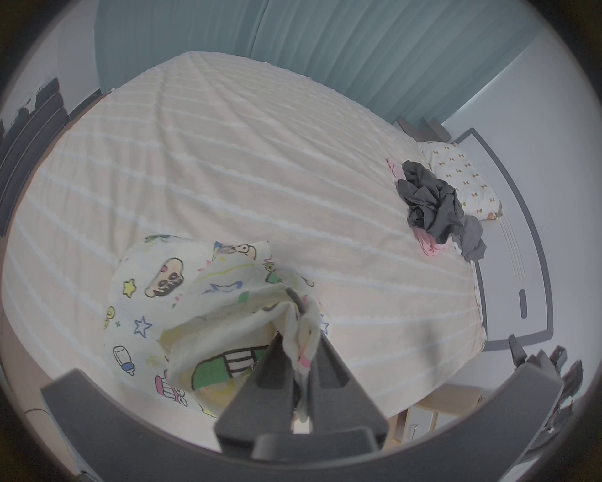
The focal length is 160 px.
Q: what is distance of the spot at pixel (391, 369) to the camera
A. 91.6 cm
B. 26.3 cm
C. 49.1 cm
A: B
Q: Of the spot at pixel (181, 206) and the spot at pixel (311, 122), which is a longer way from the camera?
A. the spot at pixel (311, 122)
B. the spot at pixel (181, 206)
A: A
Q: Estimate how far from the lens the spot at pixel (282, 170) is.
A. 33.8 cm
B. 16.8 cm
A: A
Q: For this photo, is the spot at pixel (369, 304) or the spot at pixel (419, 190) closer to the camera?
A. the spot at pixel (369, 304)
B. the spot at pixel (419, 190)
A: A
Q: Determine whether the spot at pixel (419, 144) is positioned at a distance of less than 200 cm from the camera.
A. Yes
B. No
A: A
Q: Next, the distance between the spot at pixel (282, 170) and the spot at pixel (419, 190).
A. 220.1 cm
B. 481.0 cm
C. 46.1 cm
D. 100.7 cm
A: C
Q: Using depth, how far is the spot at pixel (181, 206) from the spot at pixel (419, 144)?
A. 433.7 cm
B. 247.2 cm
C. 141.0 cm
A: C
